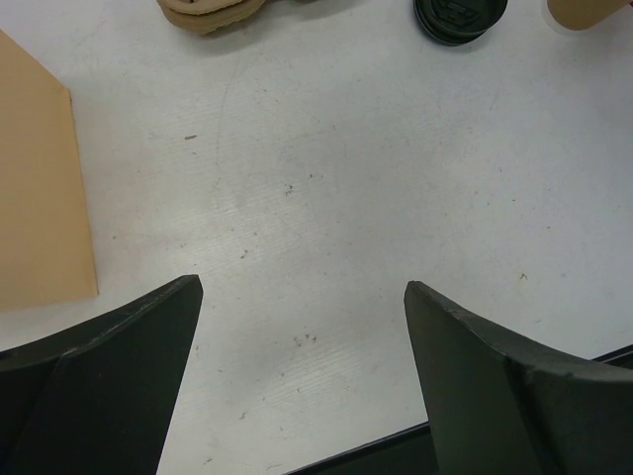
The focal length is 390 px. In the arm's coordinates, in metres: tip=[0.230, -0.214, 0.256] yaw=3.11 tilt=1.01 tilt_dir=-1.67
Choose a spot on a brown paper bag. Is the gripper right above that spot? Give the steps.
Brown paper bag: at (40, 197)
Going straight down, the gripper lands at: (285, 287)
Error right in the picture ≈ -0.196 m
Error up in the picture ≈ 0.066 m
Picture right, in the arm's axes = (cos(yaw), sin(yaw)) = (cos(3.11), sin(3.11)) = (-1.000, 0.032)
Picture up, in the arm's axes = (-sin(yaw), cos(yaw)) = (-0.032, -1.000)
Move = error right × picture right + error up × picture up = -0.196 × (-1.000, 0.032) + 0.066 × (-0.032, -1.000) = (0.194, -0.072) m
Target = tip + move = (0.230, -0.214) + (0.194, -0.072) = (0.424, -0.286) m
Length of the move = √(0.194² + (-0.072)²) = 0.207 m
Lined up (within 0.02 m)? 0.207 ≥ 0.02, so no
